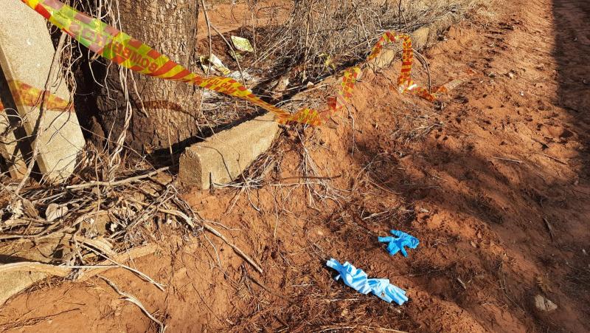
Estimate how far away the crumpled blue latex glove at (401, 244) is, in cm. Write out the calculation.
Endpoints: (378, 241), (419, 241)
True span ≈ 32.2 cm
Span in the image = 419 − 378 = 41 px
Focal length ≈ 390 px
Distance = focal length × true span ÷ span in the image = 390 × 32.2 ÷ 41 = 306.3 cm
